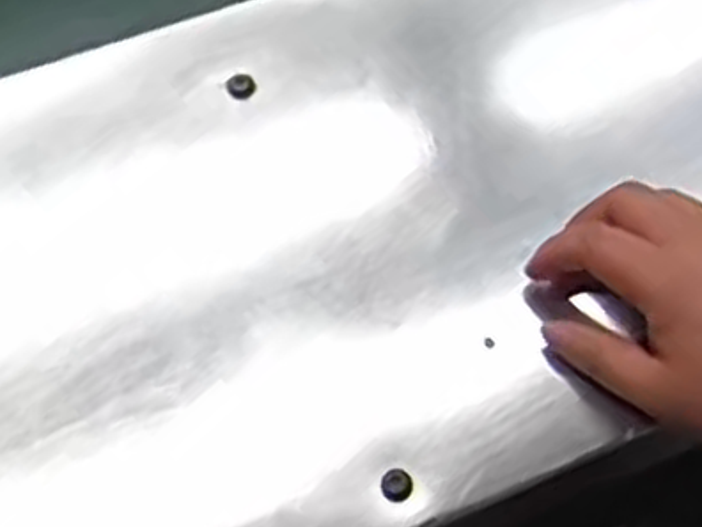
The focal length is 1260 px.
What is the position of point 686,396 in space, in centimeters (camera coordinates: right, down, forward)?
(12.0, 4.8, 44.2)

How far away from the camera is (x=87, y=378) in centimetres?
49.6

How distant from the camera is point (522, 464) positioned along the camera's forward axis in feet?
1.532

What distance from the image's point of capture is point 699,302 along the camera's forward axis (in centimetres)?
43.7

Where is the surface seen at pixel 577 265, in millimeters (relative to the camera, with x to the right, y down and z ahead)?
(86, 1, 475)

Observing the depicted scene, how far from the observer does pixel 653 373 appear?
0.446m

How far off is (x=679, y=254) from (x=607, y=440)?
7.6 centimetres

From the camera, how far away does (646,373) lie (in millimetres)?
448

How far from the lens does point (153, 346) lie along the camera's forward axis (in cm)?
50.5

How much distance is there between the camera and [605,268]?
1.519ft

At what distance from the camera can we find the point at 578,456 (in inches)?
18.37

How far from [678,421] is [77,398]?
224 millimetres

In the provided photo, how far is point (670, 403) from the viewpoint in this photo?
446 mm

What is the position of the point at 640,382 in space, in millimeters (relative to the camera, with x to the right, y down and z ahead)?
(105, 43, 450)
